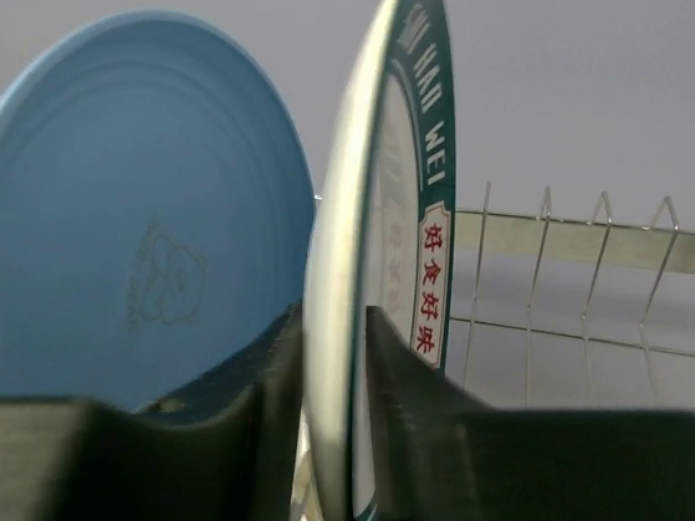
point <464, 264> distance from viewpoint (centimetres): 41.2
more distant of point <483, 235> / point <223, 401>: point <483, 235>
point <348, 396> camera distance (centimetres): 10.7
d_depth(point <566, 157>, point <107, 219>) (centimetres): 15.8
point <694, 16> distance from lens (centimetres): 25.8
